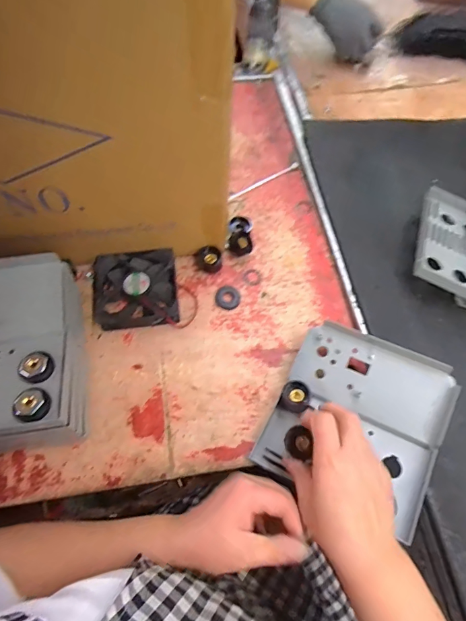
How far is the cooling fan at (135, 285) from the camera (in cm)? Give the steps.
Opposite edges: (92, 289), (177, 289)
Physical size ≈ 10.2 cm
Size in the image = 177 - 92 = 85 px
Focal length ≈ 400 px
Distance from the camera = focal length × physical size / size in the image = 400 × 10.2 / 85 = 48.0 cm
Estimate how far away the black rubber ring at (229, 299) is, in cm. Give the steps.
Opposite edges: (214, 298), (240, 298)
Physical size ≈ 3.2 cm
Size in the image = 240 - 214 = 26 px
Distance from the camera = focal length × physical size / size in the image = 400 × 3.2 / 26 = 49.2 cm
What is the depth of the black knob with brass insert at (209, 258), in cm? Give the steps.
Opposite edges: (194, 258), (222, 258)
Physical size ≈ 3.4 cm
Size in the image = 222 - 194 = 28 px
Distance from the camera = focal length × physical size / size in the image = 400 × 3.4 / 28 = 48.6 cm
